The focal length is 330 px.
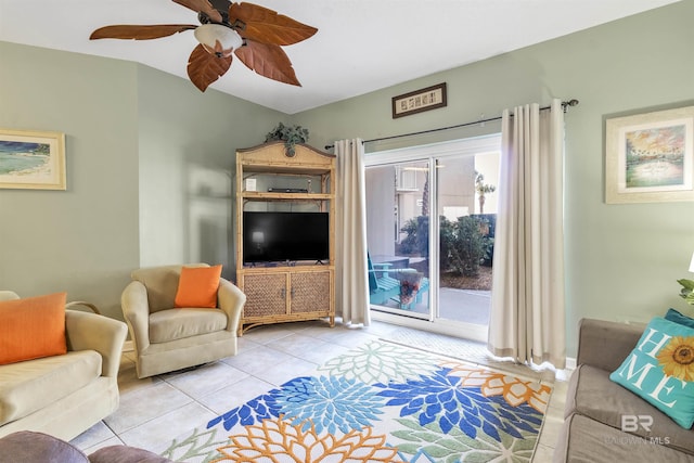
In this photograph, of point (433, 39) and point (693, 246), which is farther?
point (433, 39)

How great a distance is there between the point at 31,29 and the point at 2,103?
66 cm

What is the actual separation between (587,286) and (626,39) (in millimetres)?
1864

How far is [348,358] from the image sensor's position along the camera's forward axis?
2.97 meters

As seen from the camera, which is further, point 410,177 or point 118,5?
point 410,177

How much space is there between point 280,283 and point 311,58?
229 centimetres

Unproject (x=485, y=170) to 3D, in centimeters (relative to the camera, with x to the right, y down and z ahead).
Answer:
(138, -60, 330)

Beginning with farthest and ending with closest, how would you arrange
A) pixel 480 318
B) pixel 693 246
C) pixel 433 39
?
1. pixel 480 318
2. pixel 433 39
3. pixel 693 246

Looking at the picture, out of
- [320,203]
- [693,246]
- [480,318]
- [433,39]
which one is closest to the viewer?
[693,246]

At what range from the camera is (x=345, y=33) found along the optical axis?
104 inches

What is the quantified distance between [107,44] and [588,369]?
166 inches

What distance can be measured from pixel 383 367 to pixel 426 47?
2760 mm

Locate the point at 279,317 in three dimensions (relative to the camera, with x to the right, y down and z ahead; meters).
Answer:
(-0.75, 0.94, 3.66)

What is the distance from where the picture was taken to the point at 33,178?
9.27 ft

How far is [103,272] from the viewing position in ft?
10.2

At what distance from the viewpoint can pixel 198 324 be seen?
2.69m

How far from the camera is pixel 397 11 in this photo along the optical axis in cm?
238

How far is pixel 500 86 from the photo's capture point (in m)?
3.00

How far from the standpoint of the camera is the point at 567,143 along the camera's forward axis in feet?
8.77

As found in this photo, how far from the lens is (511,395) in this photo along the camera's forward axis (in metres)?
2.34

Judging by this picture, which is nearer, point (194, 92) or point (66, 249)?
point (66, 249)

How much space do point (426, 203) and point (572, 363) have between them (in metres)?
1.94

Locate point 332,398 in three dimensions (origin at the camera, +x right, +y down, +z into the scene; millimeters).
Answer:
(-101, 1158, 2303)
